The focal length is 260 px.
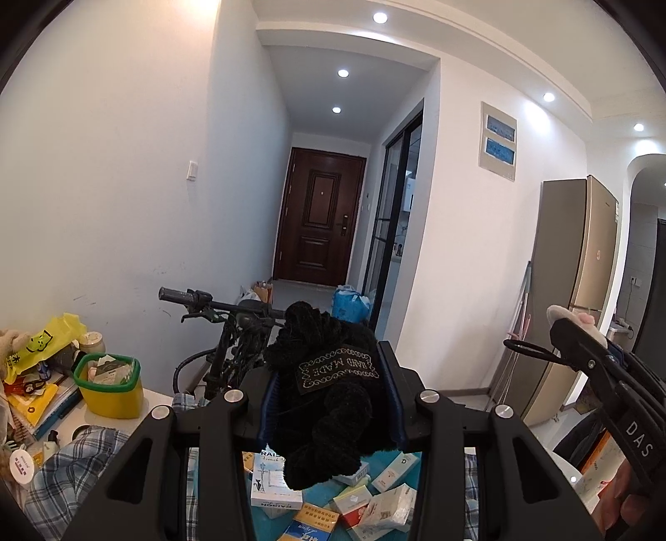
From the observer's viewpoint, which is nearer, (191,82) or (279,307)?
(191,82)

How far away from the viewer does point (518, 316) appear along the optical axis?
152.8 cm

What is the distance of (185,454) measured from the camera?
0.060m

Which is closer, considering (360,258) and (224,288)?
(224,288)

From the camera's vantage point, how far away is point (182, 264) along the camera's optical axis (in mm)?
1146

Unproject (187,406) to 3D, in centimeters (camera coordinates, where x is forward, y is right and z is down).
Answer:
(37.4, -26.5, 23.0)

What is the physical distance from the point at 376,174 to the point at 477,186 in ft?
6.592

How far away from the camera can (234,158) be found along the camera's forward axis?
152.5cm

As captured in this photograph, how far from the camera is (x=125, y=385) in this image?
0.960 ft

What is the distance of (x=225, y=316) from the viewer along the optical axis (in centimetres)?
71.3

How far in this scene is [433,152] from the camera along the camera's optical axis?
1321 millimetres

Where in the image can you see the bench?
[96,420]

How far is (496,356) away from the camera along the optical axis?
165.0 centimetres

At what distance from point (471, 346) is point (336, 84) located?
2.566 meters

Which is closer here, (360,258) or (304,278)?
(360,258)

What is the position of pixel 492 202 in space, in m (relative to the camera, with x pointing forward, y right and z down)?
(1.358, 1.023, -0.506)

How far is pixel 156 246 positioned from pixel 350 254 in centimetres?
343.5

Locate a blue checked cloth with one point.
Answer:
(71, 466)

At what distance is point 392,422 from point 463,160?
1644mm
